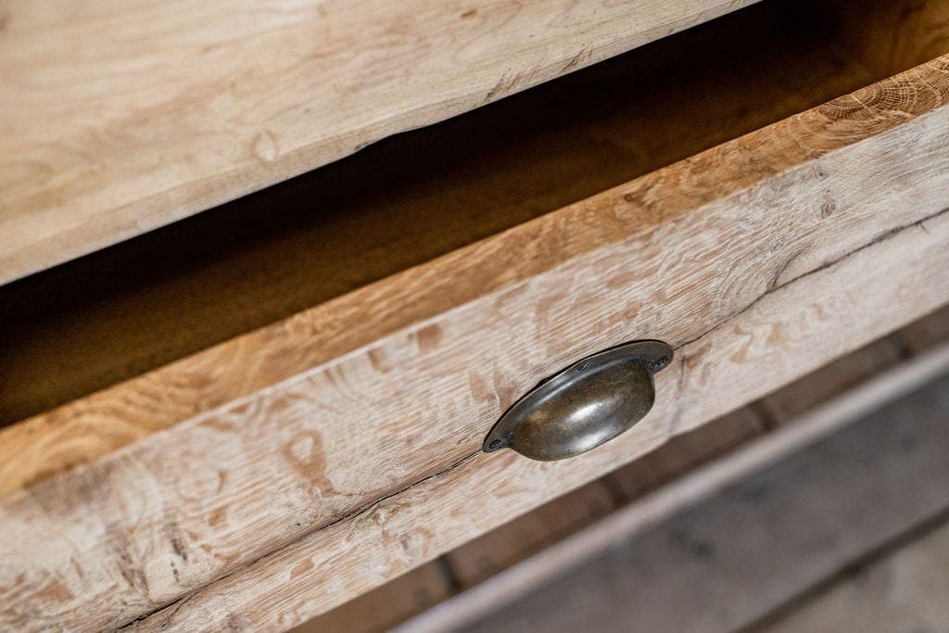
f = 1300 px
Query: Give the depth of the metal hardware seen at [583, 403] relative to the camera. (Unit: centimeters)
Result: 55.5 cm
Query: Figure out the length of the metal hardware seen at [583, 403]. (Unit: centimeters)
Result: 9.0 cm
